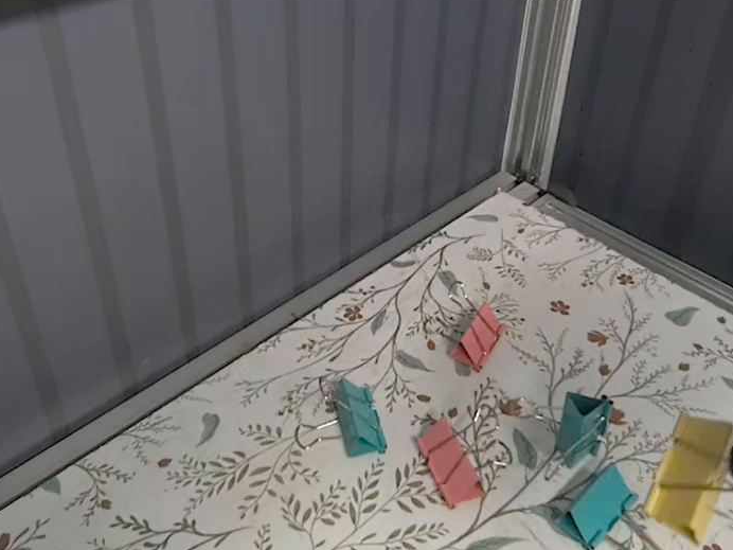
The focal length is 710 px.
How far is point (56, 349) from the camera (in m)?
0.487
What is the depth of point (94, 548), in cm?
43.5
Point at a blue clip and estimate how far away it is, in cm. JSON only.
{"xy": [605, 501], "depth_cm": 44.4}
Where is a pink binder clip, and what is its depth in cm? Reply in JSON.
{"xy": [443, 448], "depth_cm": 47.9}
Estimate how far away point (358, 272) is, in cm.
64.1
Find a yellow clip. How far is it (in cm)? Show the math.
Position in the image: (697, 462)
Endpoints: (672, 527), (714, 420)
Apparent size = √((714 − 672)² + (527 − 420)²) = 115 px
Real size ≈ 5.2 cm
Distance = focal length × real size ÷ apparent size = 710 × 5.2 ÷ 115 = 32.1 cm
